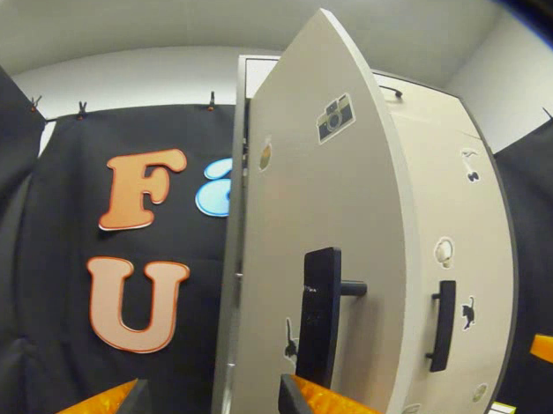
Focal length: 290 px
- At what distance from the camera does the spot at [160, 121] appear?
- 106.6 cm
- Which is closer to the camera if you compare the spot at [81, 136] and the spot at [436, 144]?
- the spot at [436, 144]
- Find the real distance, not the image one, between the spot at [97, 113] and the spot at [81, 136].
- 16.2 cm
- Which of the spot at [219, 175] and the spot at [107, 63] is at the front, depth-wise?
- the spot at [219, 175]
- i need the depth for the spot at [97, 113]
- 102.8 cm
